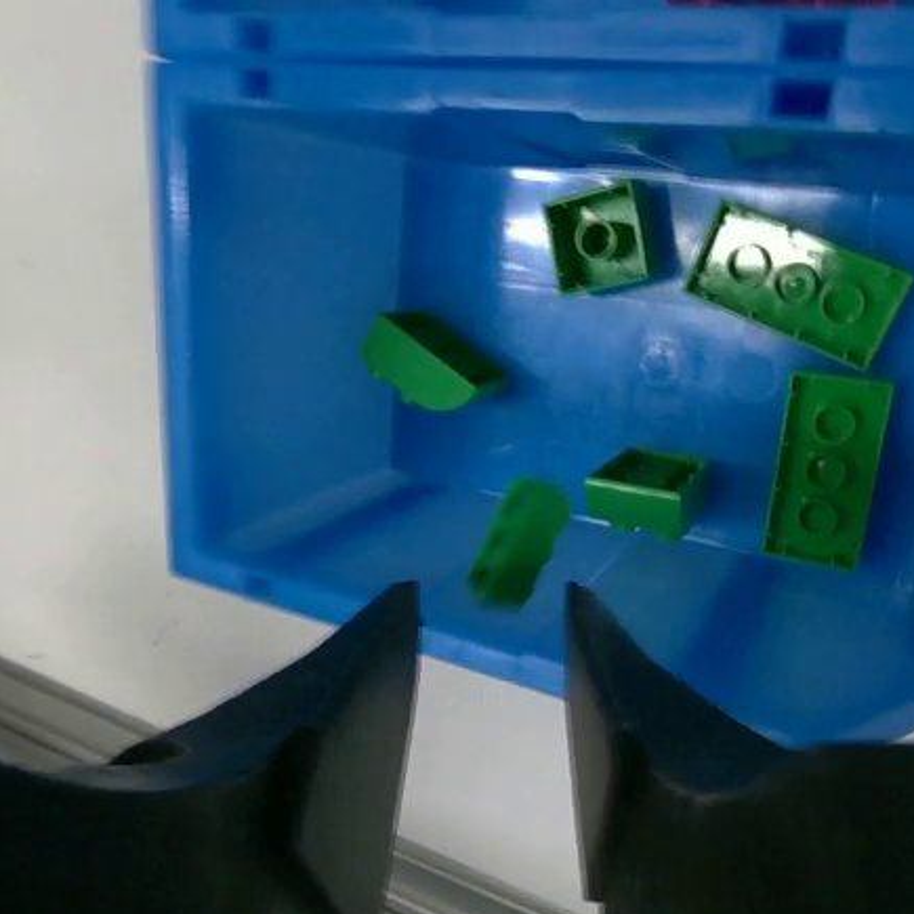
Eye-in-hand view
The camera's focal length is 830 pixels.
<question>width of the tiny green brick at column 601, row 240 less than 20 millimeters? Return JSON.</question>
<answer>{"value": false}</answer>
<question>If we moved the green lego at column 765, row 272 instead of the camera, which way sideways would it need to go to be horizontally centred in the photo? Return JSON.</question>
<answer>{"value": "left"}</answer>
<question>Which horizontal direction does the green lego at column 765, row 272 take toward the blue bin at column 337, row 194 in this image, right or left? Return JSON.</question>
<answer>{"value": "left"}</answer>
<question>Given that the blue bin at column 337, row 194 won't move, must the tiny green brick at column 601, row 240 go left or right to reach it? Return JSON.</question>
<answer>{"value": "left"}</answer>
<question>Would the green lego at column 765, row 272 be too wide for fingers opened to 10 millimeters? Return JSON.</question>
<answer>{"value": true}</answer>
